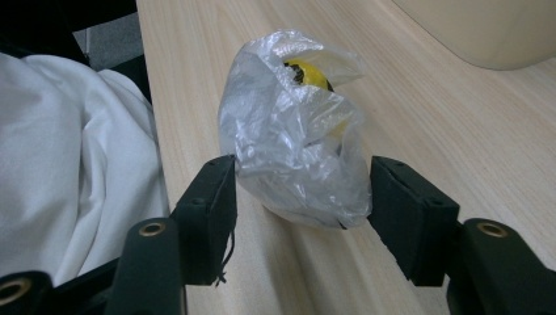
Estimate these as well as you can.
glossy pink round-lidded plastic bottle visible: no
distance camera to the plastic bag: 8 cm
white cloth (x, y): [71, 163]
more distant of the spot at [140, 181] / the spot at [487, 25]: the spot at [140, 181]
